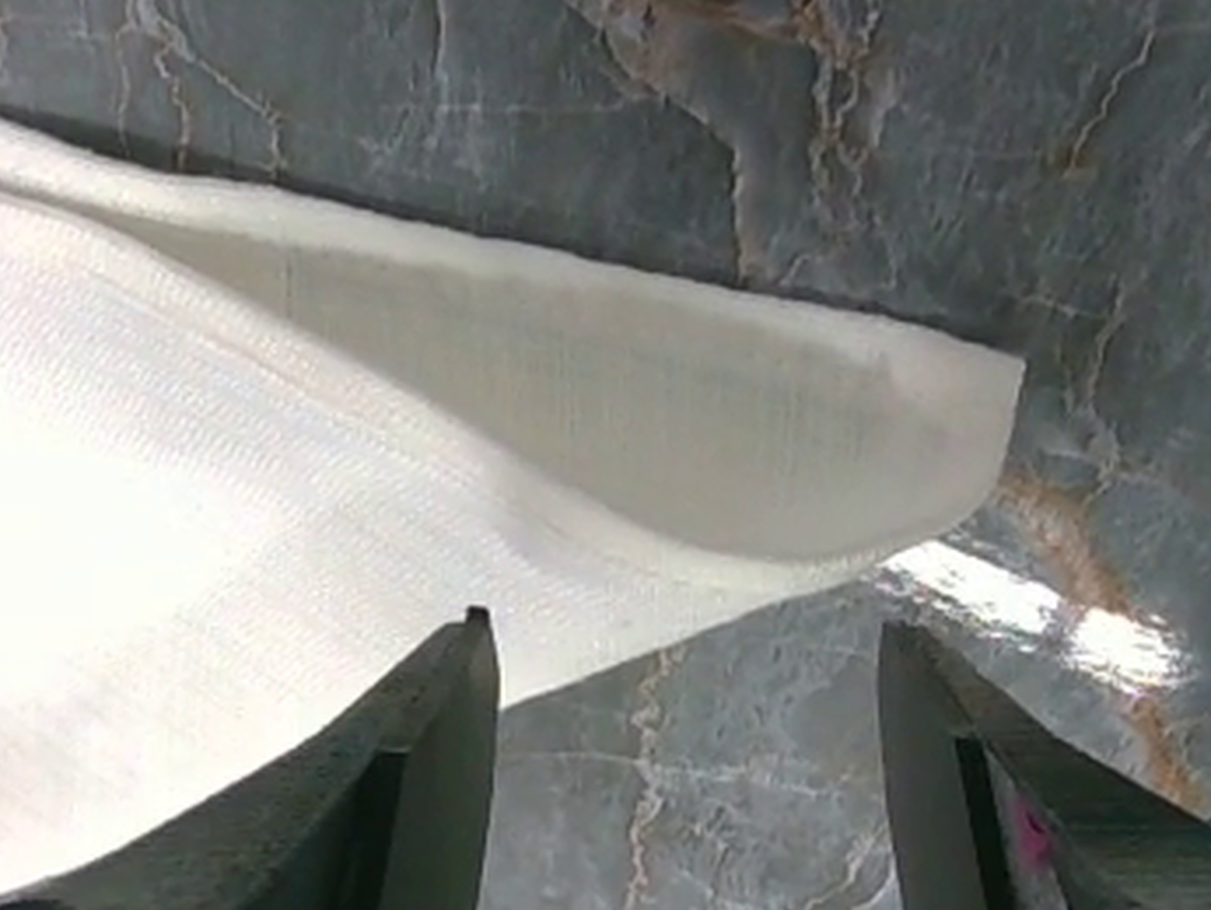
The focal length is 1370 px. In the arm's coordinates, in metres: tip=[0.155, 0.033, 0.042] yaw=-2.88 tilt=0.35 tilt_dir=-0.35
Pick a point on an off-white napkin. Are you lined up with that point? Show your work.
Off-white napkin: pixel (138, 453)
Where the gripper would land: (741, 517)
Error right in the picture ≈ -0.094 m
Error up in the picture ≈ -0.015 m (measured parallel to the ground, though from here the point appears above the landing spot)
Picture right, in the arm's axes = (cos(yaw), sin(yaw)) = (cos(-2.88), sin(-2.88)) = (-0.966, -0.259)
Picture up, in the arm's axes = (-sin(yaw), cos(yaw)) = (0.259, -0.966)
Move = error right · picture right + error up · picture up = -0.094 · (-0.966, -0.259) + (-0.015) · (0.259, -0.966) = (0.087, 0.039) m
Goal = tip + move = (0.155, 0.033) + (0.087, 0.039) = (0.242, 0.072) m
Distance to move = √(0.087² + 0.039²) = 0.095 m
Lined up (within 0.02 m)? 0.095 ≥ 0.02, so no
